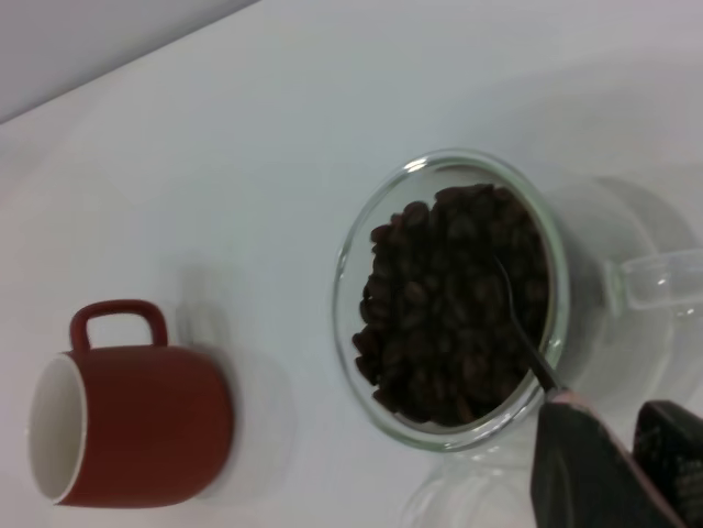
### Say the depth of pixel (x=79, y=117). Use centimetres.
63 cm

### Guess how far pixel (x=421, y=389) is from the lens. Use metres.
0.21 m

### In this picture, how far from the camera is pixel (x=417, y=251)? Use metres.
0.22 m

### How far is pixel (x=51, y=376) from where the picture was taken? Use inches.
15 in

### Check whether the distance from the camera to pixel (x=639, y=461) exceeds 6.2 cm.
yes

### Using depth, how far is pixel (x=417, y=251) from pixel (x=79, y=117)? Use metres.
0.51 m

